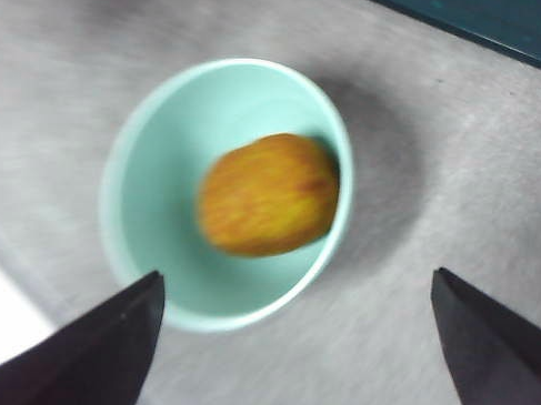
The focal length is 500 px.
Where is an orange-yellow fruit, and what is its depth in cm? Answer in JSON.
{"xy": [269, 192], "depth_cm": 22.3}
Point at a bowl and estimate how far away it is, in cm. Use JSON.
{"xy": [219, 105], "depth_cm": 25.8}
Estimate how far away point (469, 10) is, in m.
0.253
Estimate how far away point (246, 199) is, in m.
0.227
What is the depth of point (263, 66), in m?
0.224
